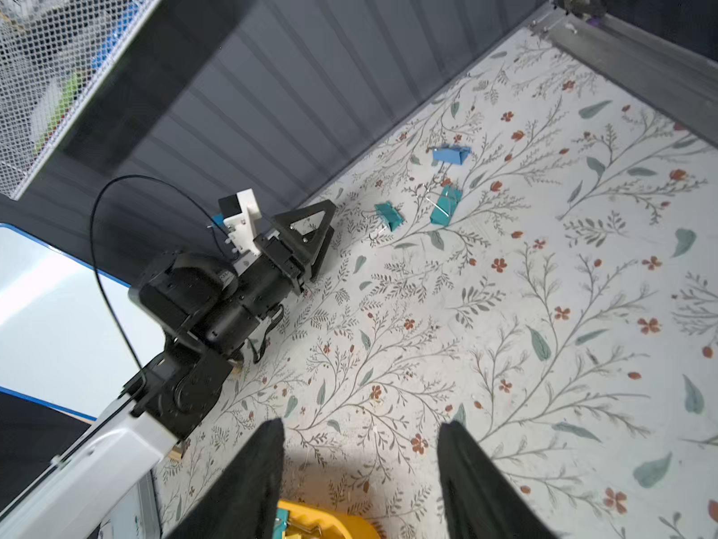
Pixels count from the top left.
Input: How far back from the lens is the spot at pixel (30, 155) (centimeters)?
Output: 37.7 centimeters.
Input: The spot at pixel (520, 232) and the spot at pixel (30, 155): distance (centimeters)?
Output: Straight line: 60.4 centimeters.
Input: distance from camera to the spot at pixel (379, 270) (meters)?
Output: 0.455 meters.
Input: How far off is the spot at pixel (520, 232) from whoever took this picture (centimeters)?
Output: Close to 35.1 centimeters.
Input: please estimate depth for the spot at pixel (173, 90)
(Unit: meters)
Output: I'd say 0.467 meters.
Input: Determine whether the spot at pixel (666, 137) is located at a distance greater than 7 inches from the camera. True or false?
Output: true
